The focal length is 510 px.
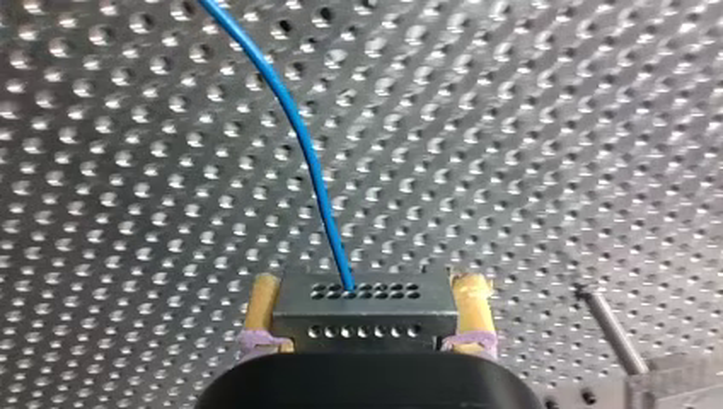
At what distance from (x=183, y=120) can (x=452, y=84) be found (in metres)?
0.137

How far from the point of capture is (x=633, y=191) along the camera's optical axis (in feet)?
0.992

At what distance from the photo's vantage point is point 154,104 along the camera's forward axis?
0.256 meters

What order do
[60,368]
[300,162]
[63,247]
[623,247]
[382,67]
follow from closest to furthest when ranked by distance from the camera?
[382,67], [300,162], [63,247], [623,247], [60,368]

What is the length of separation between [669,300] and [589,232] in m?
0.095

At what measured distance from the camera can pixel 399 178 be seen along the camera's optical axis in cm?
28.8

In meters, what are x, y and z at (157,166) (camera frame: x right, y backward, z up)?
(-0.111, -0.277, 0.028)

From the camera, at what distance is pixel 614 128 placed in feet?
0.912

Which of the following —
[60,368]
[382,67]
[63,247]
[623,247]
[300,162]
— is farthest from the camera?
[60,368]

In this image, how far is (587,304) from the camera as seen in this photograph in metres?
0.339

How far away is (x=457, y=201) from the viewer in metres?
0.299

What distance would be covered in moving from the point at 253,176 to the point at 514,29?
0.500ft

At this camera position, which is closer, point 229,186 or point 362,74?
point 362,74

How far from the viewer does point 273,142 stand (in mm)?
270

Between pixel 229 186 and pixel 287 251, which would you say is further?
pixel 287 251

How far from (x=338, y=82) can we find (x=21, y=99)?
0.154 meters

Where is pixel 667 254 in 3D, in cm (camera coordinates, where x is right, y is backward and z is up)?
(19.5, -33.1, -2.3)

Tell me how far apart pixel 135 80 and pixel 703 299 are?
382mm

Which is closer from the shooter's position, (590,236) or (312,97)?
(312,97)

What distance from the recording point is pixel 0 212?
11.15 inches

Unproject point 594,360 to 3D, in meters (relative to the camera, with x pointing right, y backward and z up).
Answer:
(0.173, -0.387, -0.106)

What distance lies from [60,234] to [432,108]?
0.220 meters

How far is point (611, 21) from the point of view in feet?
0.808
